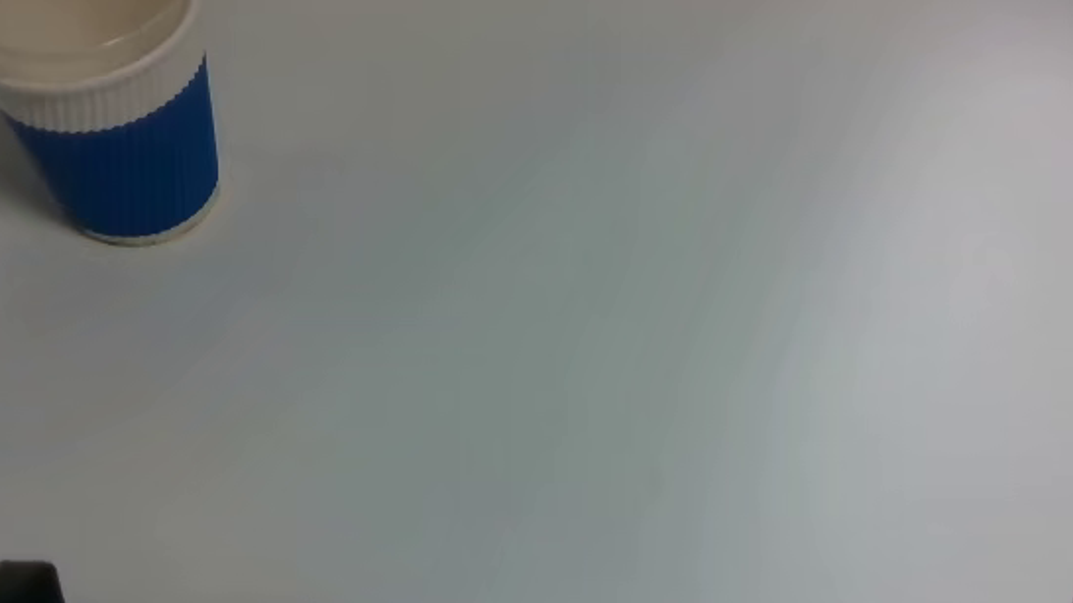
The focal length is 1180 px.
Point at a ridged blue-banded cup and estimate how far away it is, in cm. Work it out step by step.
Location: (73, 0)
Edge pixels: (4, 115), (199, 33)
Span in the image = √((199 - 4)² + (115 - 33)²) = 212 px
Actual span ≈ 6.6 cm
Distance from the camera = focal length · actual span / span in the image = 1180 · 6.6 / 212 = 36.7 cm
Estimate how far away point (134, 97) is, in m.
0.374
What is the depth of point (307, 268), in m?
0.432
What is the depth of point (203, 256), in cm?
43.3
